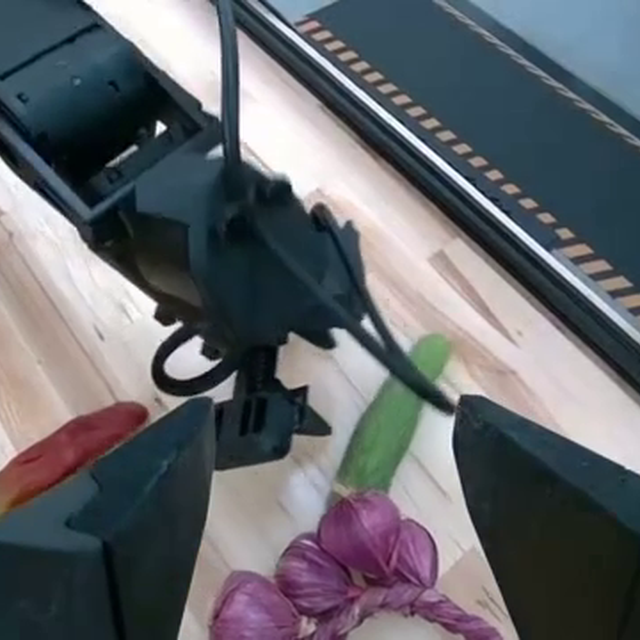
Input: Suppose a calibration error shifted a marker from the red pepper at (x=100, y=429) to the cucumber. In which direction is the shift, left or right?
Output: right
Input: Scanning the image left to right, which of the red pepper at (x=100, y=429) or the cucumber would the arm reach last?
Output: the cucumber
